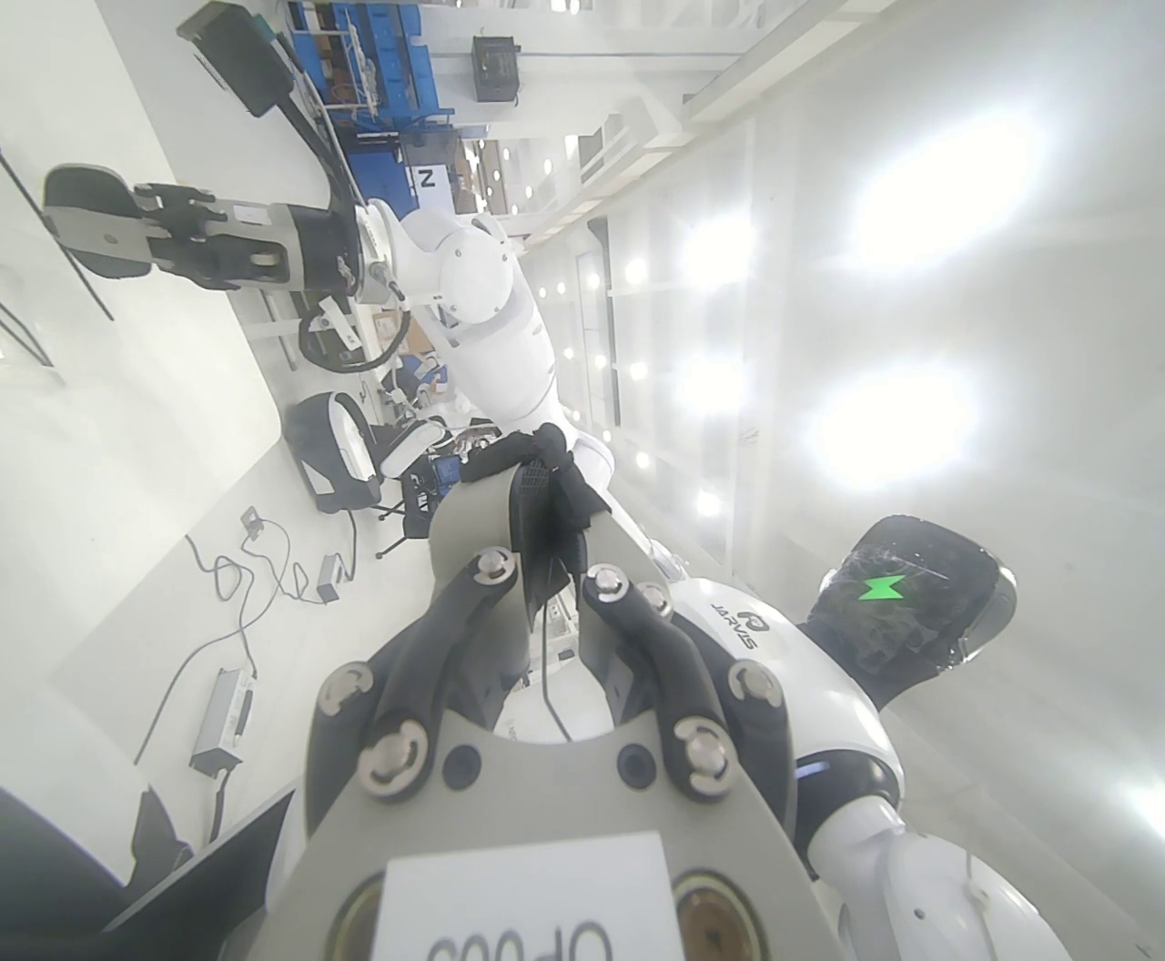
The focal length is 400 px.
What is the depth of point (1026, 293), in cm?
276.1
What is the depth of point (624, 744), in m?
0.06
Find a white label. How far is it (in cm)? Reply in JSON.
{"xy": [525, 897], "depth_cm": 4.7}
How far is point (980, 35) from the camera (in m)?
2.71
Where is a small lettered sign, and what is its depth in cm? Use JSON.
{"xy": [430, 177], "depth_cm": 547.8}
